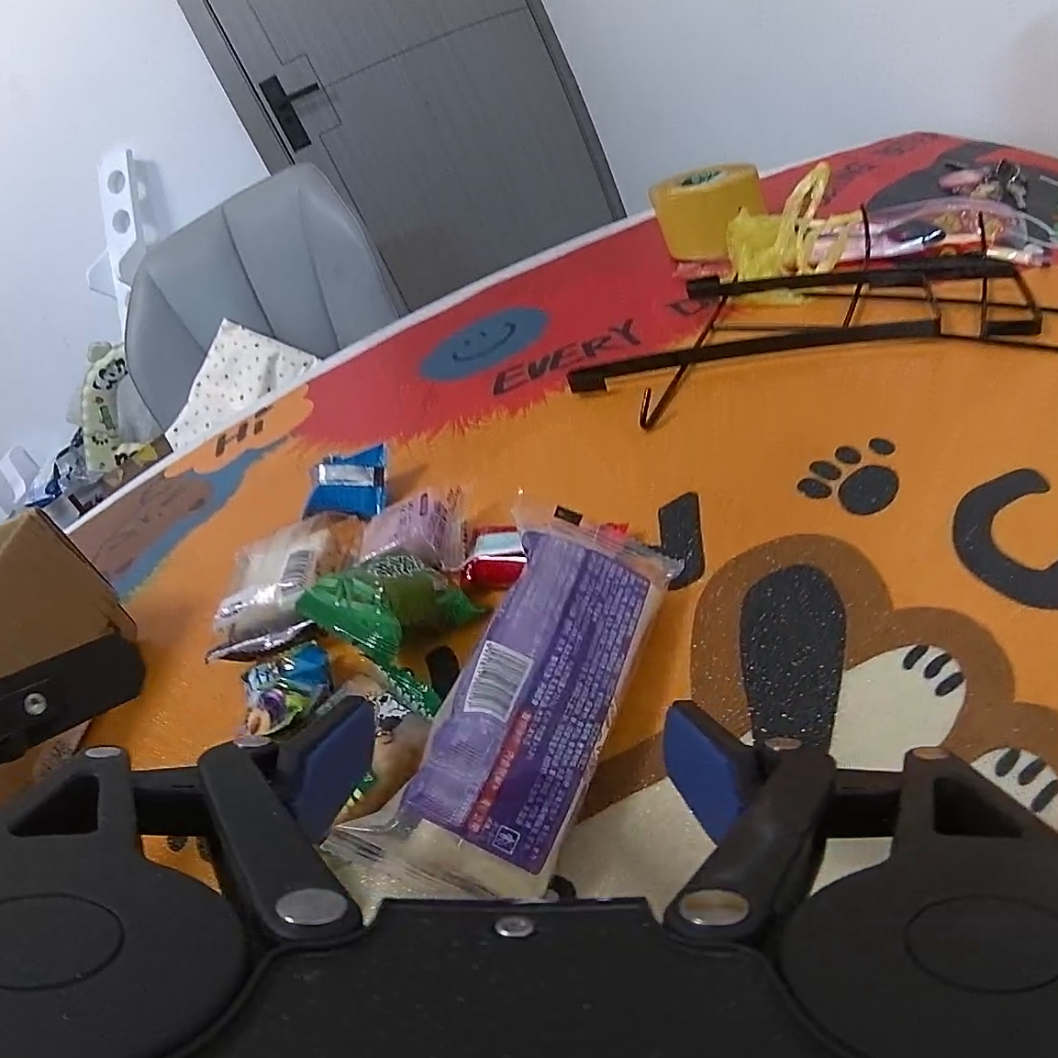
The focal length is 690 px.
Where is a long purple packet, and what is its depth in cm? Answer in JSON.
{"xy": [551, 676], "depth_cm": 19.7}
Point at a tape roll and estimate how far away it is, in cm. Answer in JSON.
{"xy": [707, 204], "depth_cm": 40.7}
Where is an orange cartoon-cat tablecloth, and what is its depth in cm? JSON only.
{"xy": [909, 419], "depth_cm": 25.6}
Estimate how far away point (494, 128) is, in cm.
169.9
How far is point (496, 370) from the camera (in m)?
0.429
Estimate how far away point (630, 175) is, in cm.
167.9
